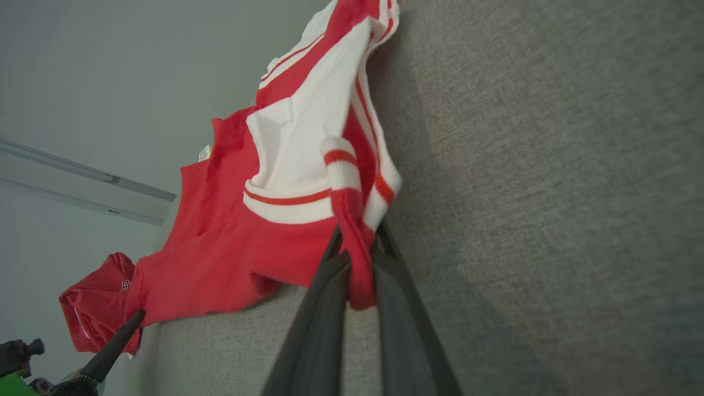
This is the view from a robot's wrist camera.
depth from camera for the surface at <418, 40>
~6.0 in.

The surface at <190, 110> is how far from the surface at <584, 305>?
~33.0 in.

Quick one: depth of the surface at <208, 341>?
~8.8 in.

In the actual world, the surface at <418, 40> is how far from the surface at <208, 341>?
~10.8 in.

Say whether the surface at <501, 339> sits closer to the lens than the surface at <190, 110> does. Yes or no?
Yes.

